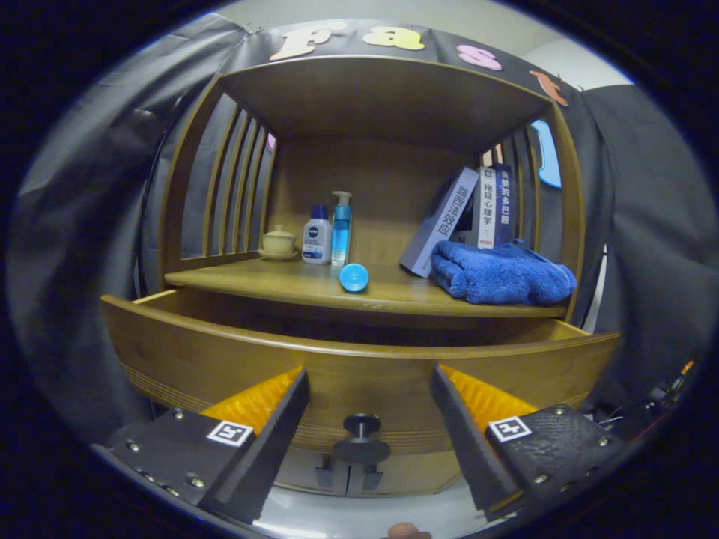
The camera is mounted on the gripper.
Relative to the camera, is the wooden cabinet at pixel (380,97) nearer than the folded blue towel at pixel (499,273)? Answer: nope
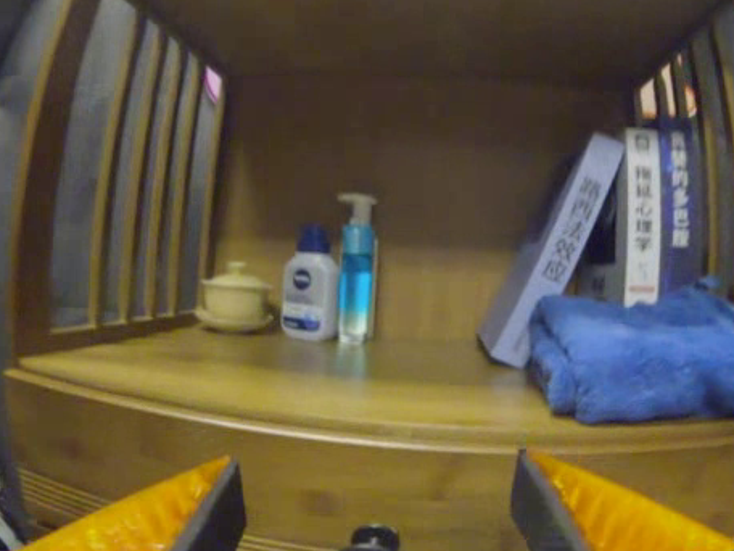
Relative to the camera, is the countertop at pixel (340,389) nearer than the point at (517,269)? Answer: yep
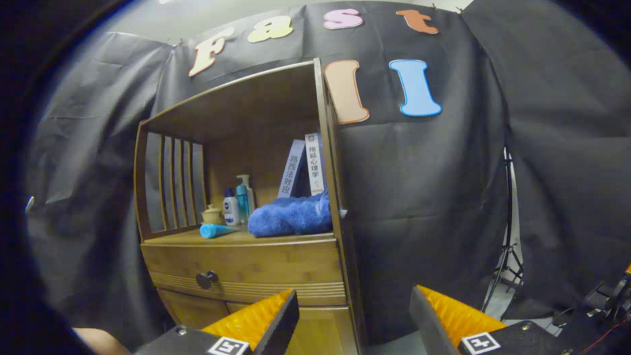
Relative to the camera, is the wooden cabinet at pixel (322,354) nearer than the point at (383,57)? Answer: yep
